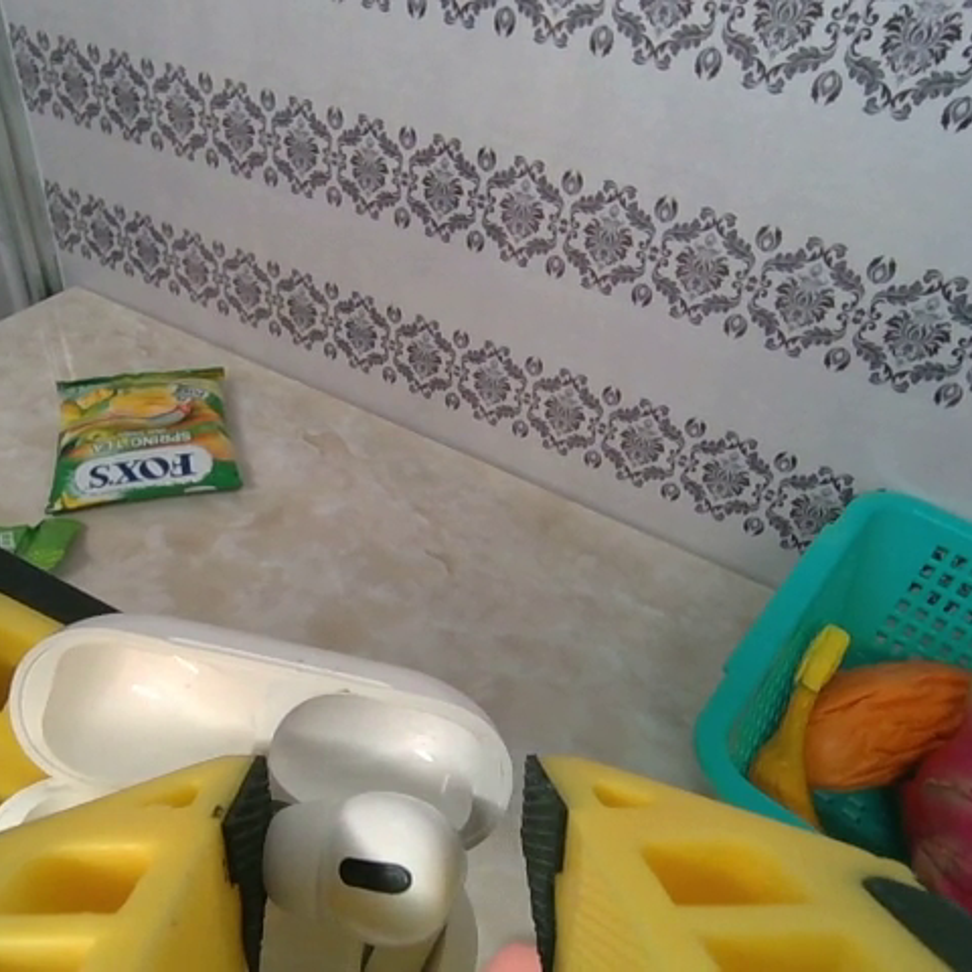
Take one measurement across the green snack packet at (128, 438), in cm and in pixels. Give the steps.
Real size ≈ 12.4 cm
Edge pixels: (60, 447), (224, 426)
Apparent size = √((224 - 60)² + (447 - 426)²) = 165 px
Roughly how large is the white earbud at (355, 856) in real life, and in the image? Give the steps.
Real size ≈ 2.2 cm
Edge pixels: (271, 822), (457, 897)
Apparent size = √((457 - 271)² + (897 - 822)²) = 201 px
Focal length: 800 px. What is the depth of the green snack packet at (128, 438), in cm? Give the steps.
Depth = focal length · real size / apparent size = 800 · 12.4 / 165 = 60.1 cm
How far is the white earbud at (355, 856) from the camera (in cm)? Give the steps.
Depth = focal length · real size / apparent size = 800 · 2.2 / 201 = 8.8 cm
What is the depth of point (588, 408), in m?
0.569
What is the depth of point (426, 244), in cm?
57.0
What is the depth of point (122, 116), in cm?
66.5
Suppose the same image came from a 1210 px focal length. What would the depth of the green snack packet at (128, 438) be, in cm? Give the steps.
Depth = focal length · real size / apparent size = 1210 · 12.4 / 165 = 90.9 cm
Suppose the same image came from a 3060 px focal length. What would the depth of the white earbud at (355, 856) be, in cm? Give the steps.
Depth = focal length · real size / apparent size = 3060 · 2.2 / 201 = 33.5 cm
